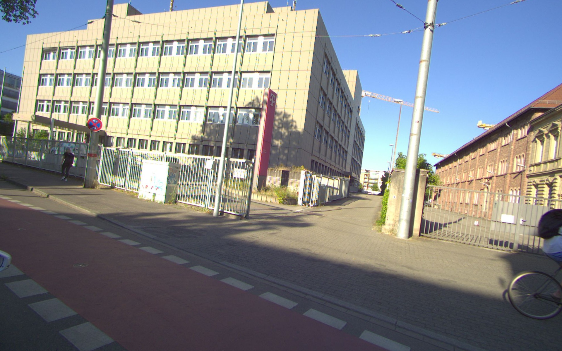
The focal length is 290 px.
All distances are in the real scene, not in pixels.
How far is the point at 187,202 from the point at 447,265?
868 centimetres

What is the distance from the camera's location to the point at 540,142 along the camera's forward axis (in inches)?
1077

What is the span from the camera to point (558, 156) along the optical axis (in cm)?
2369

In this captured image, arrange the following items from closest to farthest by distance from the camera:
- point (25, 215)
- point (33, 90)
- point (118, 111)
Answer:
point (25, 215) → point (118, 111) → point (33, 90)

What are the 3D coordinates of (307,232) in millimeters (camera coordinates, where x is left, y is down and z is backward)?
(-799, 1504, -9174)

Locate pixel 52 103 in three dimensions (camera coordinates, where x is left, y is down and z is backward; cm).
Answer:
(4109, -1369, -5159)

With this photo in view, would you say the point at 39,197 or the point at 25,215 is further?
the point at 39,197

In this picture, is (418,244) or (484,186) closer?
(418,244)

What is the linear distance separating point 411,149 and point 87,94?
5541 centimetres

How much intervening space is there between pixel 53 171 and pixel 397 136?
2601 cm

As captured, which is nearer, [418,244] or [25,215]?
[25,215]

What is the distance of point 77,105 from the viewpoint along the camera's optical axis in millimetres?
49736

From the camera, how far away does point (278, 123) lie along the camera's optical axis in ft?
119

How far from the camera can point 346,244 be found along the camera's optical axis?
26.6ft

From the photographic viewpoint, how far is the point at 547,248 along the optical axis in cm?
421

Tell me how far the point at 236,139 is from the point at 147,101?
16.7m

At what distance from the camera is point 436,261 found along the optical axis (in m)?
7.27

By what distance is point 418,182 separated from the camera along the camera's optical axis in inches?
418

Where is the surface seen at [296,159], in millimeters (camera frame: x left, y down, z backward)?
(-1787, -2781, -35138)

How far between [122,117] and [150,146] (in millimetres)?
7901

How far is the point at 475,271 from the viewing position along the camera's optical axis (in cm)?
676

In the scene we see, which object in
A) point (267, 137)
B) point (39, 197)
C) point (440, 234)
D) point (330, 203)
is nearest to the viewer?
point (39, 197)

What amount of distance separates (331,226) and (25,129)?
58516 millimetres
